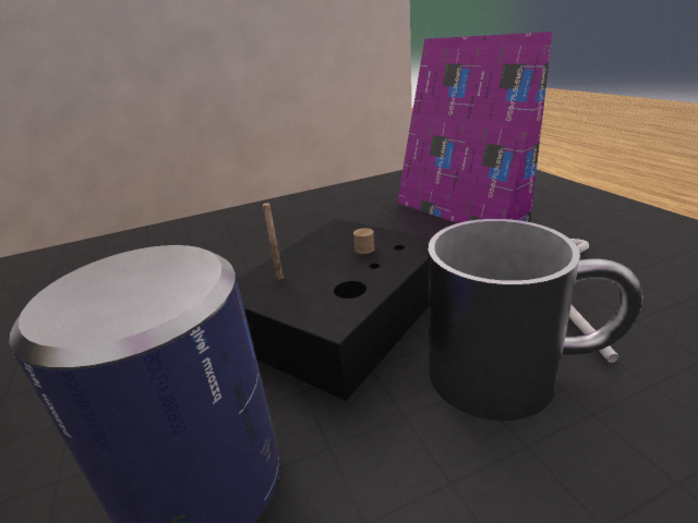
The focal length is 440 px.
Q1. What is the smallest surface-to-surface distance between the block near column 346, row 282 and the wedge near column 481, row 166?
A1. 4.0 in

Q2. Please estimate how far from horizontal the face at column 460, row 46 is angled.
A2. 74 deg

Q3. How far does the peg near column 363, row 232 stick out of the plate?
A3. 0.5 in

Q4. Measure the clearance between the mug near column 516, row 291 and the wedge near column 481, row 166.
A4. 5.9 in

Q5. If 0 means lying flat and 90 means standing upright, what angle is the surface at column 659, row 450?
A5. 0 deg

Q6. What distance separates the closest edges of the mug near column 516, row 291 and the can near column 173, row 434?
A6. 3.6 in

